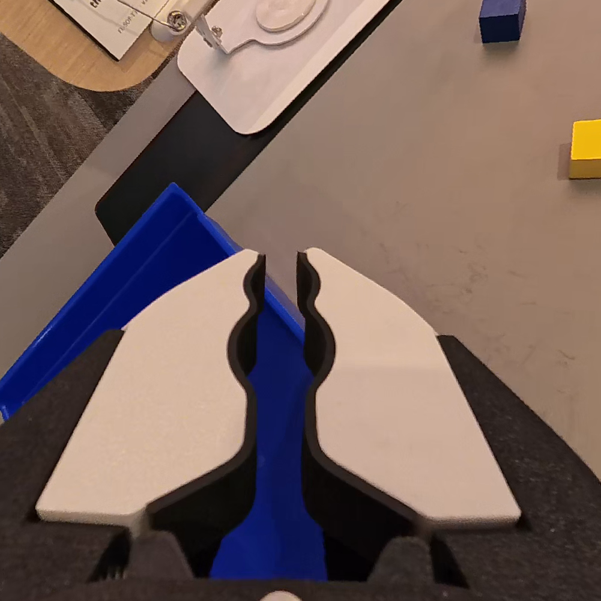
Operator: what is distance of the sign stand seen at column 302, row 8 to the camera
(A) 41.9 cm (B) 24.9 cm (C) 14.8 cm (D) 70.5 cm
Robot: A
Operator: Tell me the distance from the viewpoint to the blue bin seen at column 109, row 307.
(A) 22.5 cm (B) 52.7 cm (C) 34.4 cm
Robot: C
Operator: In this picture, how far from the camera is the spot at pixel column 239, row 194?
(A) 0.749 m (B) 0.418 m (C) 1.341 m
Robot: B
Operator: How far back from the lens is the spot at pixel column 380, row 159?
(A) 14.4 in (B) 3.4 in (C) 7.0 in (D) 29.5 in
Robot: A
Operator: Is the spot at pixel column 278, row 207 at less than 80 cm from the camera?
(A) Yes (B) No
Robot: A
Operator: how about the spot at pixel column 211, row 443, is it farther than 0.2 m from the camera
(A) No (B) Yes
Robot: A
